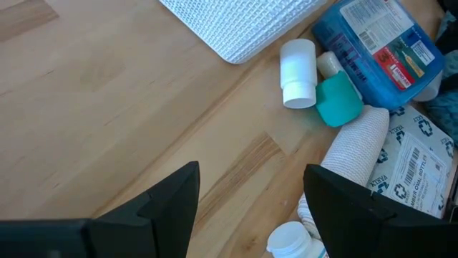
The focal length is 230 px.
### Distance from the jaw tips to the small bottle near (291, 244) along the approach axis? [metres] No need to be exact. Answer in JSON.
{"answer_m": 0.07}

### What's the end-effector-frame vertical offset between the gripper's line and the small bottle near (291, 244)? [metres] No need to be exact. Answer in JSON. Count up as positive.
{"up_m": -0.12}

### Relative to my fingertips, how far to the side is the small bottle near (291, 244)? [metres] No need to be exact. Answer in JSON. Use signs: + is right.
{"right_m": 0.05}

